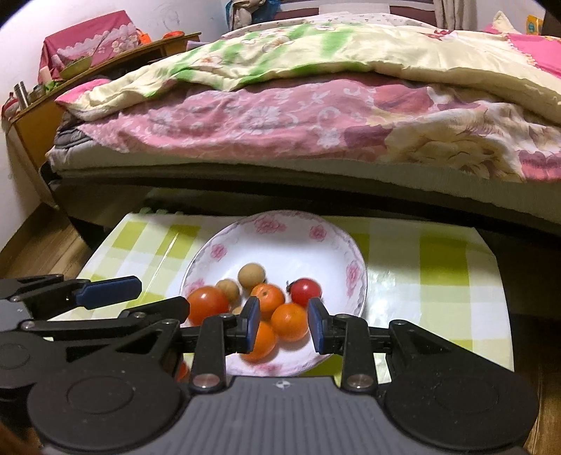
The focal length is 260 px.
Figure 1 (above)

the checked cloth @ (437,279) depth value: 8.9in
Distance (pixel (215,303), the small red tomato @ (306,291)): 3.1in
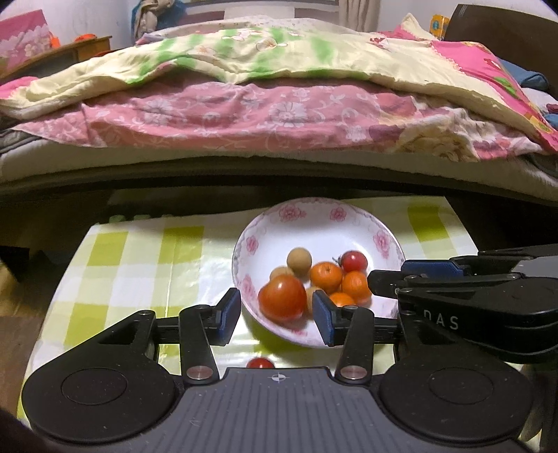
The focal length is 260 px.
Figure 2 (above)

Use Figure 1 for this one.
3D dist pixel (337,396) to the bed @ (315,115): 9.1in
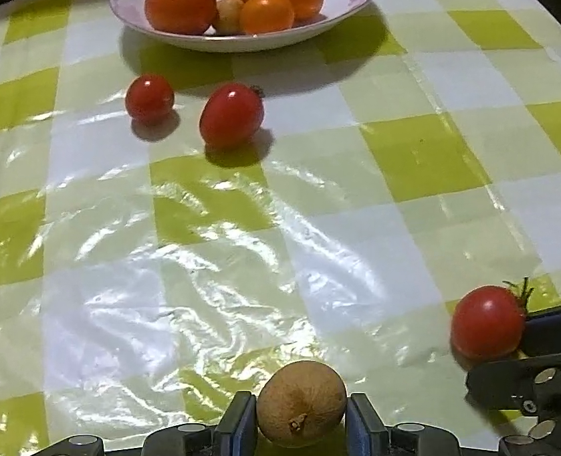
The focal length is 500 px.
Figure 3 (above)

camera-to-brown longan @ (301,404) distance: 5.3in
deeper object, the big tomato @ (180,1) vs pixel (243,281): The big tomato @ (180,1)
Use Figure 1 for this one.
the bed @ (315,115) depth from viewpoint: 8.8in
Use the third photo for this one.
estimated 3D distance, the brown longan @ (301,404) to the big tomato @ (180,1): 9.1in
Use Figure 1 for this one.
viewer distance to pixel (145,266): 12.7in
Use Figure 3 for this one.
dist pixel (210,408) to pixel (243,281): 2.2in
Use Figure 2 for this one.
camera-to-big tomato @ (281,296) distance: 8.3in
